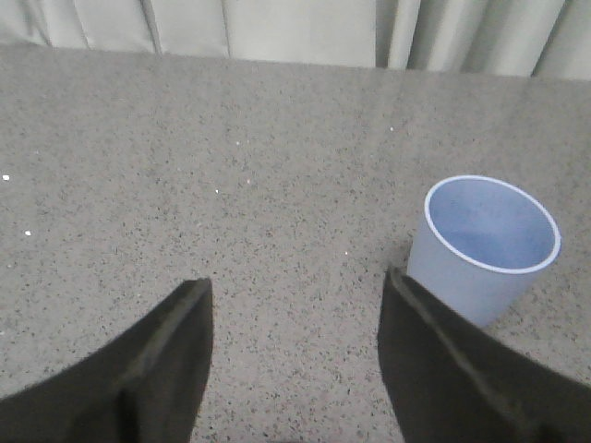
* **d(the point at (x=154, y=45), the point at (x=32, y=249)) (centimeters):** 32.8
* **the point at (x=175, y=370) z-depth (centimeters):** 8.7
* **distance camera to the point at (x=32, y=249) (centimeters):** 36.5
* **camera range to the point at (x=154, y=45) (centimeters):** 58.8
